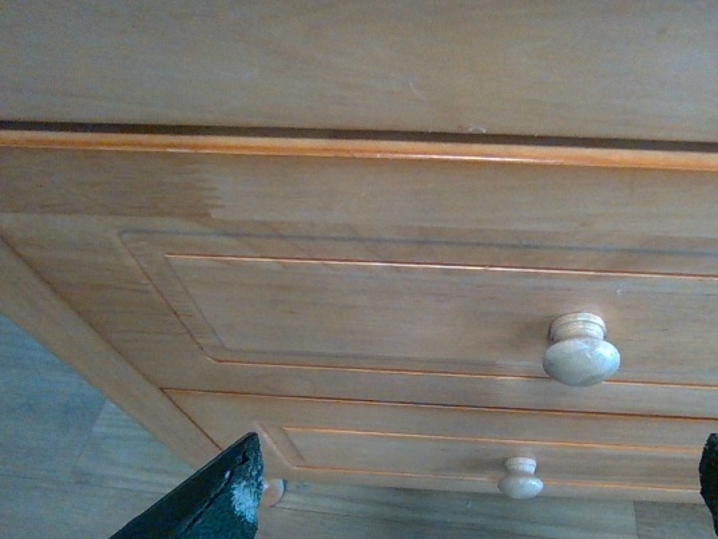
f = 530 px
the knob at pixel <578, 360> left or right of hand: right
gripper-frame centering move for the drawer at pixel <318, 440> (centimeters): 7.2 left; 13.9 down
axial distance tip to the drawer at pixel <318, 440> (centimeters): 15.6
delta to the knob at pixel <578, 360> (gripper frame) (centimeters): 3.9 right; 2.4 down; 6.6 forward
